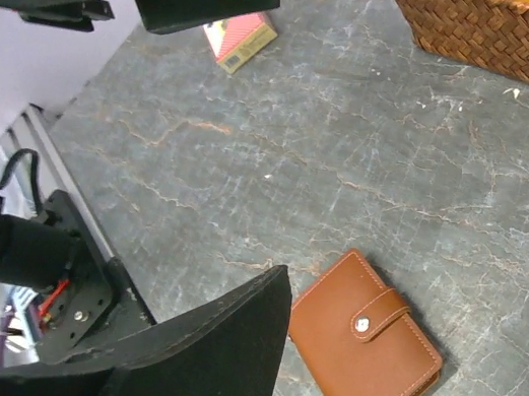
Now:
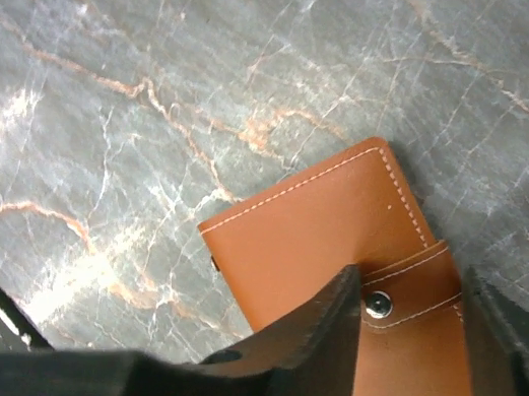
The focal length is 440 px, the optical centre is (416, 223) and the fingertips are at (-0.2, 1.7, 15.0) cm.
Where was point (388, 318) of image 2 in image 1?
[367, 330]
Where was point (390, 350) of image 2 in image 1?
[371, 351]
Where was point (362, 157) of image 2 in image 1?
[347, 258]
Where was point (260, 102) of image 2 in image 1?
[315, 252]
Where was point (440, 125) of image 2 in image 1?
[393, 235]
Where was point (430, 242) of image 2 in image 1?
[385, 289]
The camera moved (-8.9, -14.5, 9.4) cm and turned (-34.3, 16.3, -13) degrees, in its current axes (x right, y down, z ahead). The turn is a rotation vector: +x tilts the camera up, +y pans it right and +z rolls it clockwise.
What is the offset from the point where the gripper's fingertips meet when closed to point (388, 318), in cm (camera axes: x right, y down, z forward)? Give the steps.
Same point in image 1: (367, 330)
Lens distortion: small
Without the rotation = (367, 330) rotated by (34.3, -16.3, 13) degrees = (230, 22)
Disparity in y = 22 - 318 = -296 px
Pixels from centre = 22 - 223 = -201 px
Depth = (focal length · move down - pixels from centre · move ahead) / disparity = (440 · (-14.5) - (-201) · 9.4) / (-296) = (-6380 - (-1889.4)) / (-296) = -4490.6 / (-296) = 15.2 cm
Right of the camera = (x - centre x) · depth / focal length = (388 - 416) · 15.2 / 440 = -1.0 cm
Down from the camera = (y - centre y) · depth / focal length = (318 - 223) · 15.2 / 440 = 3.3 cm
Offset = (right, down, depth) - fingertips = (-1.0, 3.3, 15.2) - (-0.2, 1.7, 15.0) = (-0.8, 1.6, 0.2) cm
Would closing now pinch that exact spot? maybe
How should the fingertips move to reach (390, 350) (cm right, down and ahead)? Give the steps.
Same point in image 1: (371, 351)
Lens distortion: small
Without the rotation = (371, 351) rotated by (34.3, -16.3, 13) degrees = (233, 48)
Disparity in y = 48 - 350 = -302 px
Pixels from centre = 48 - 223 = -175 px
Depth = (focal length · move down - pixels from centre · move ahead) / disparity = (440 · (-14.5) - (-175) · 9.4) / (-302) = (-6380 - (-1645)) / (-302) = -4735 / (-302) = 15.7 cm
Right of the camera = (x - centre x) · depth / focal length = (390 - 416) · 15.7 / 440 = -0.9 cm
Down from the camera = (y - centre y) · depth / focal length = (350 - 223) · 15.7 / 440 = 4.5 cm
Offset = (right, down, depth) - fingertips = (-0.9, 4.5, 15.7) - (-0.2, 1.7, 15.0) = (-0.7, 2.8, 0.7) cm
Would closing now pinch that exact spot? no
